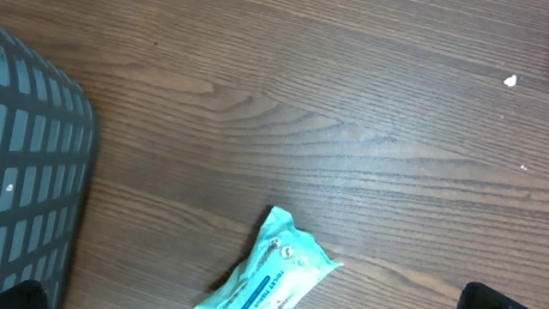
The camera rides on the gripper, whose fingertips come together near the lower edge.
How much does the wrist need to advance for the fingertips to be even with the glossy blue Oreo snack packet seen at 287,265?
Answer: Along where the gripper points, the separation between its tips and the glossy blue Oreo snack packet seen at 287,265 is 21 cm.
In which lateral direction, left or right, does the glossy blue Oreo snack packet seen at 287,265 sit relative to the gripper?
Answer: To center on the glossy blue Oreo snack packet seen at 287,265, the arm must translate right.
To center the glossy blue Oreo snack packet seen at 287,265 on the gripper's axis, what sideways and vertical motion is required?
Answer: To center the glossy blue Oreo snack packet seen at 287,265 on the tool axis, the gripper moves 4 cm to the right and 16 cm down.
